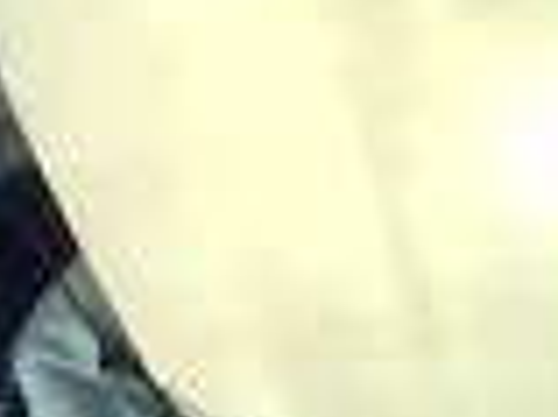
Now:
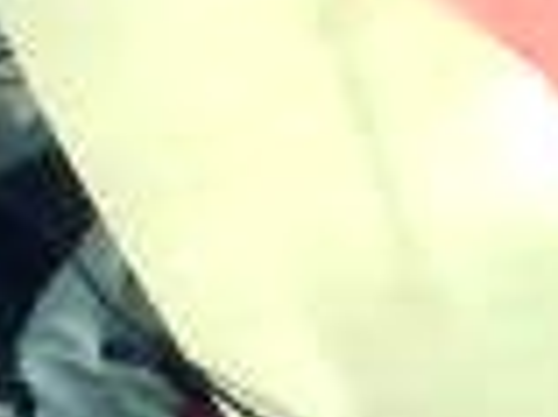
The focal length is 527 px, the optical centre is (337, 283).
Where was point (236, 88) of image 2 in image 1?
[193, 116]
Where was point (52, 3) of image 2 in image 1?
[33, 21]
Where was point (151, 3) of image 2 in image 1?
[117, 27]
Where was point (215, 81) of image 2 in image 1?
[174, 108]
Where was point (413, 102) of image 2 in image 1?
[356, 141]
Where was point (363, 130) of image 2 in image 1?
[310, 167]
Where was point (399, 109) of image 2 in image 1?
[343, 147]
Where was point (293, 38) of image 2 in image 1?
[243, 69]
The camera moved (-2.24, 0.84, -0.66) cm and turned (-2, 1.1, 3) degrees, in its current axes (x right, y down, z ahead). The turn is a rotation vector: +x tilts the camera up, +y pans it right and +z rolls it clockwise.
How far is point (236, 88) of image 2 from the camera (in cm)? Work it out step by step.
Same point in image 1: (193, 116)
Lens distortion: too large to triangulate
Depth ≈ 19.1 cm
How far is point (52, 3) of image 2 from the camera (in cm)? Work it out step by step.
Same point in image 1: (33, 21)
Lens distortion: too large to triangulate
Depth ≈ 22.9 cm
